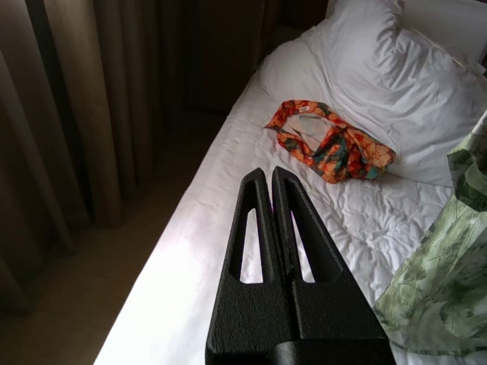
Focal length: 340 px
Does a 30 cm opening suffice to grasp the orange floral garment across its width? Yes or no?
Yes.
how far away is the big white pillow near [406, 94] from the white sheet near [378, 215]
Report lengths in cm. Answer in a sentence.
Going straight from the white sheet near [378, 215] to the big white pillow near [406, 94] covers 42 cm.
